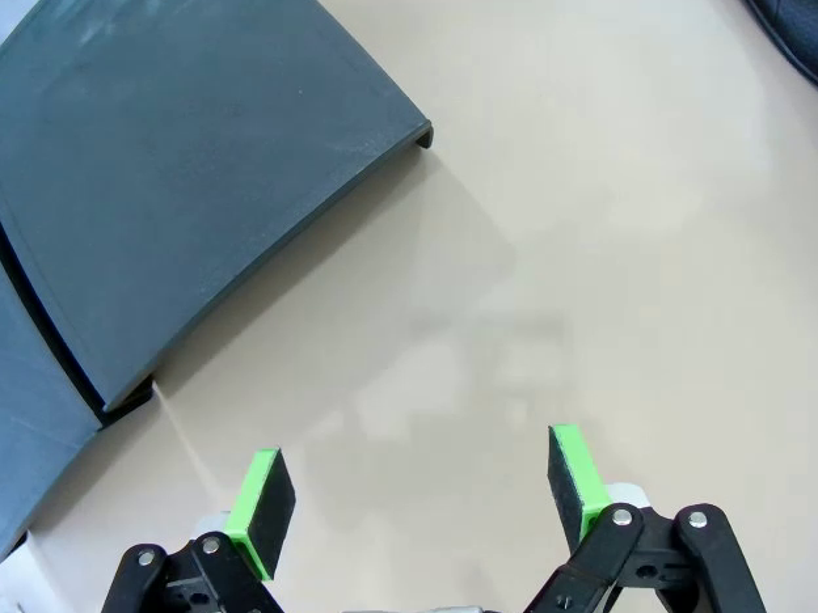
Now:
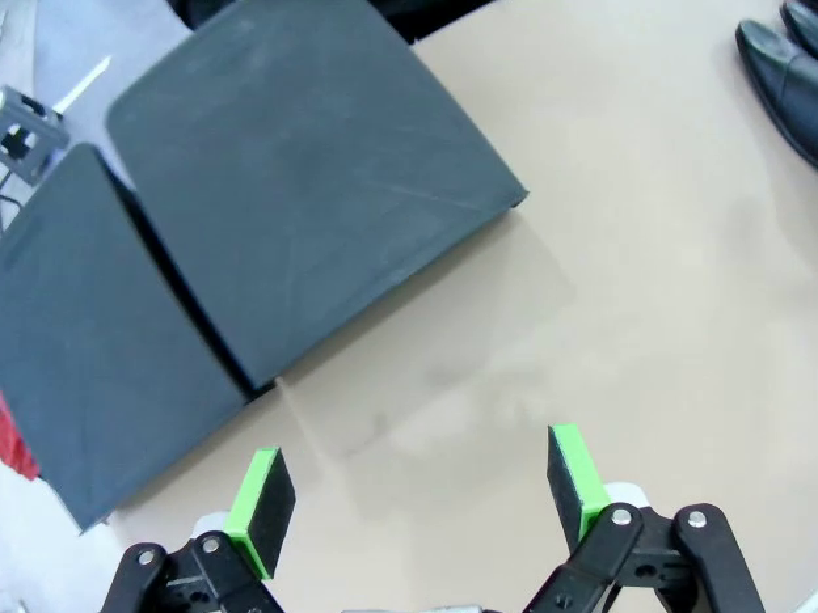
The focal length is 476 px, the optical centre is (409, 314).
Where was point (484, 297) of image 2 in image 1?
[393, 270]
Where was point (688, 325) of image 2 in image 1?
[675, 294]
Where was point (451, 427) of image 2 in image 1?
[360, 443]
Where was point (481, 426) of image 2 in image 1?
[398, 440]
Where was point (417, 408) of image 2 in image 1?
[316, 419]
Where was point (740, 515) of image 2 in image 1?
[743, 536]
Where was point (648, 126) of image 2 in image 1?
[608, 36]
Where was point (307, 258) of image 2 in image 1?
[146, 240]
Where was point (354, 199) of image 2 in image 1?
[197, 155]
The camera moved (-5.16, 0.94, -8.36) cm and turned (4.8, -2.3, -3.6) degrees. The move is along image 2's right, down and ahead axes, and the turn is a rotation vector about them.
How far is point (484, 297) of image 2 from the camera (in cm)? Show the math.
Match in image 1: (393, 270)
Lens distortion: small
With the camera's turn undone = (393, 270) rotated by (-4.8, 2.3, 3.6) degrees = (414, 310)
Shift in x = 414 − 484 = -70 px
Pixels from centre = 414 − 409 = 5 px
Depth = (focal length × move right − pixels from centre × move ahead) ÷ shift = (476 × (-5.16) − 5 × (-8.36)) ÷ (-70) = (-2456.16 − (-41.8)) ÷ (-70) = -2414.36 ÷ (-70) = 34.5 cm
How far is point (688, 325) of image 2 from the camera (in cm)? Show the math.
Match in image 1: (675, 294)
Lens distortion: too large to triangulate
Depth ≈ 30.8 cm
